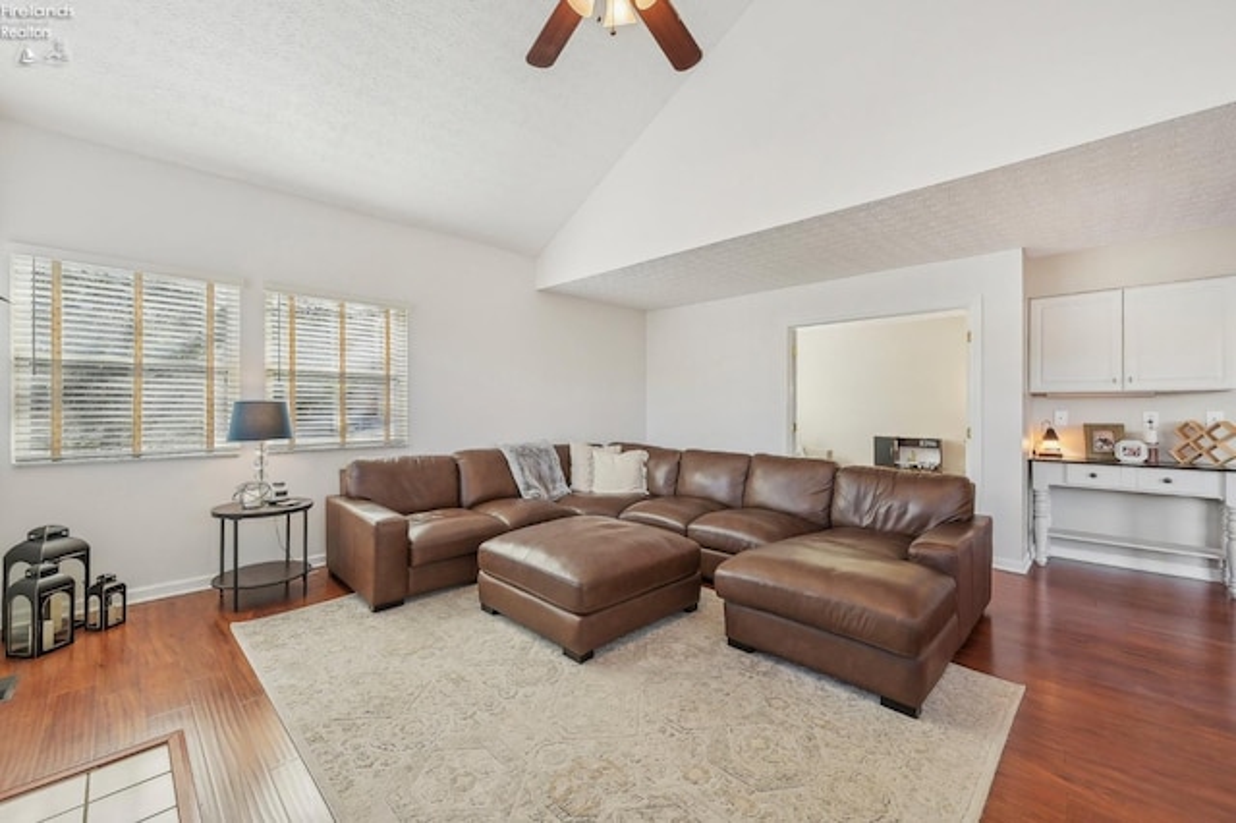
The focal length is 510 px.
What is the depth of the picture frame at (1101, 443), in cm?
410.5
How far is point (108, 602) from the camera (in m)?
2.852
